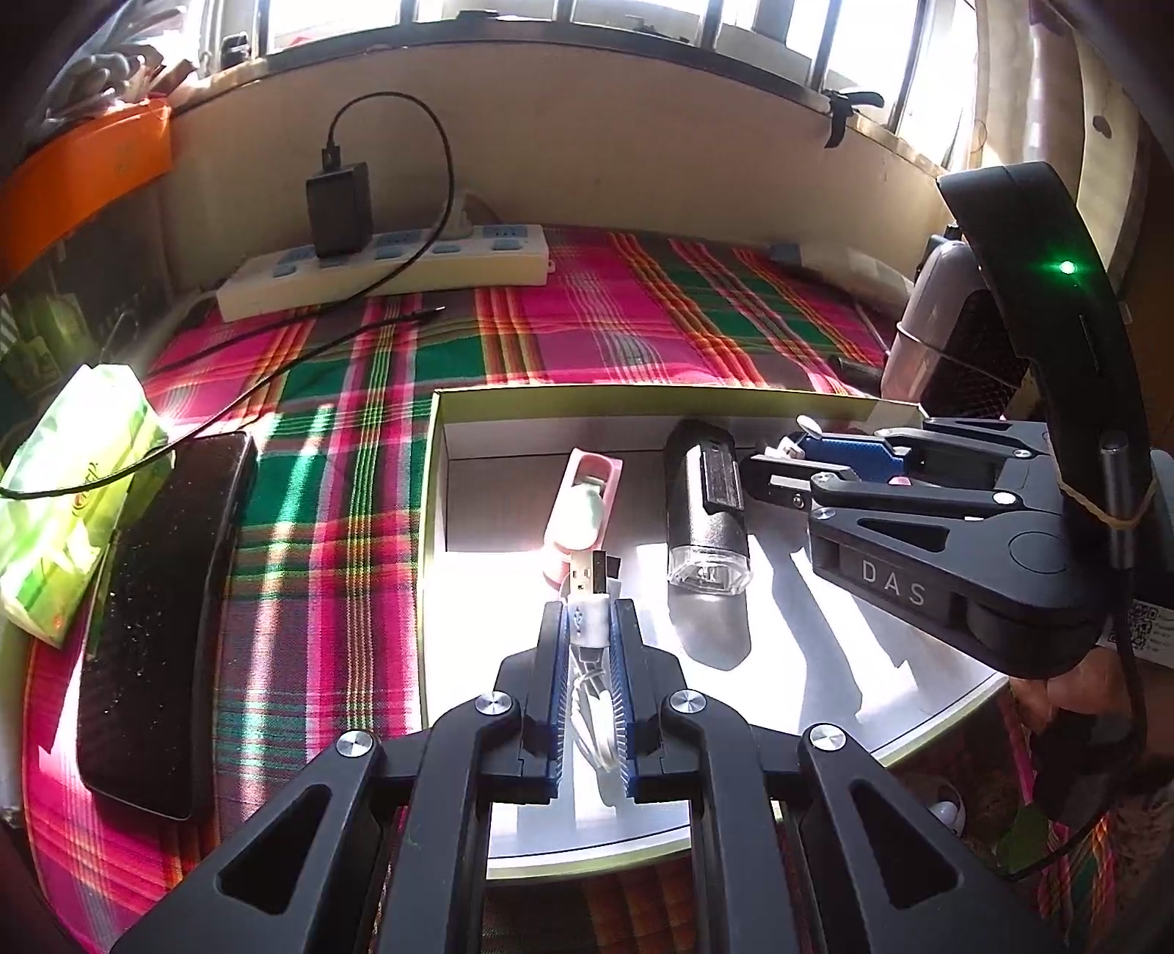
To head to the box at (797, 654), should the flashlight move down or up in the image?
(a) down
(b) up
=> a
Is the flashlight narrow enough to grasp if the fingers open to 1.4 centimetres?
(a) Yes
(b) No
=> b
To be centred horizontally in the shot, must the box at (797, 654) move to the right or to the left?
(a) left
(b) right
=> a
